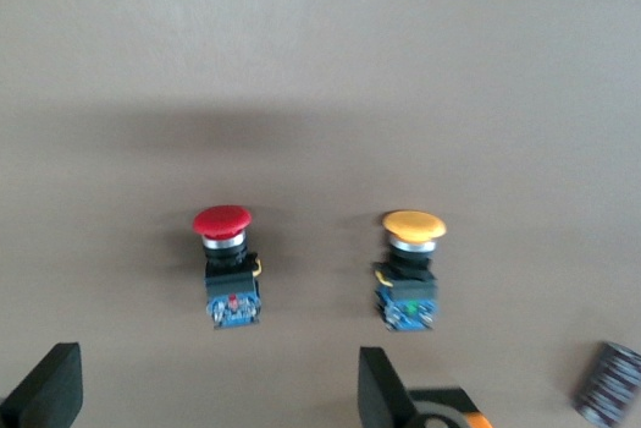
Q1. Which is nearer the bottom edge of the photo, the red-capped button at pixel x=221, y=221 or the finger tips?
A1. The finger tips.

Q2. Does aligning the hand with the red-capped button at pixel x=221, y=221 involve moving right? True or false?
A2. False.

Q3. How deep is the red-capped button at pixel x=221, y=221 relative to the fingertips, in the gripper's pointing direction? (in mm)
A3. 148

